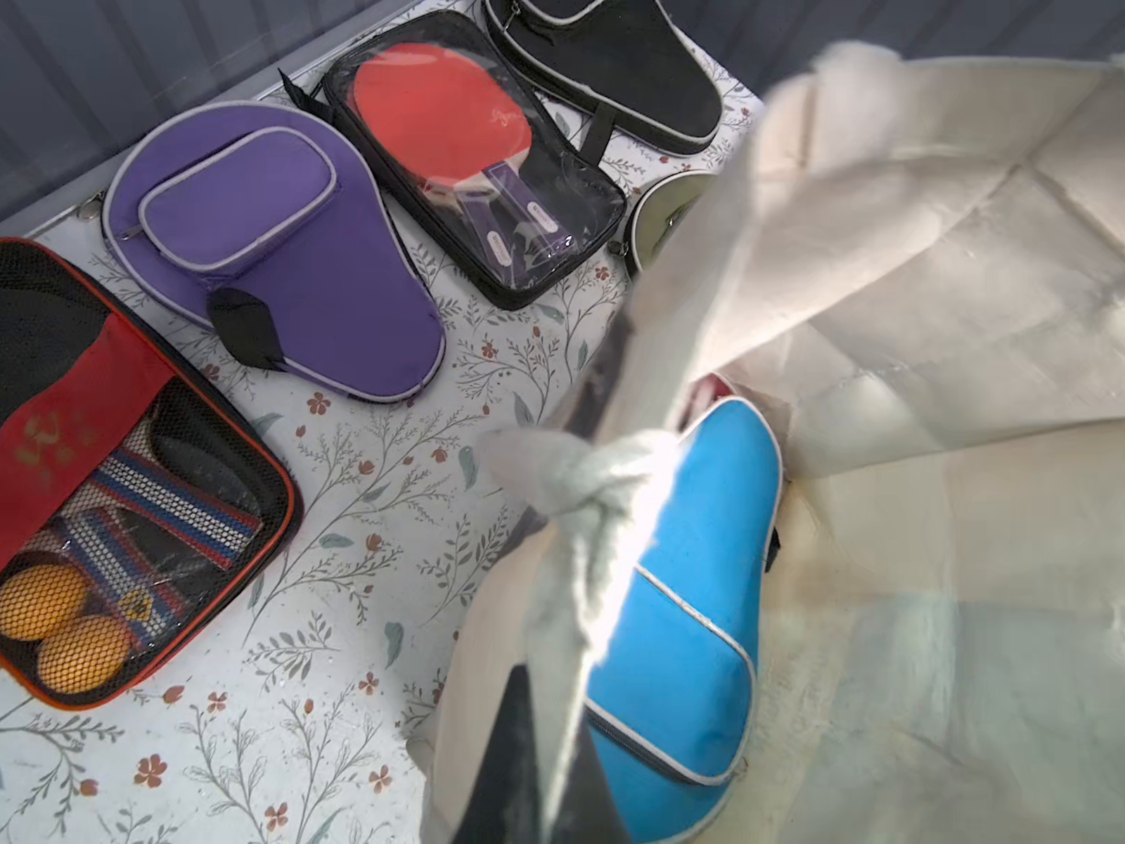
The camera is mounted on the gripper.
If the photo were rotated 360 degrees, which side would the red-paddle pack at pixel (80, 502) end up on, left or right? Left.
If the camera pans steadily, which direction, right or left, makes the red-paddle pack drop out of view soonest? Right.
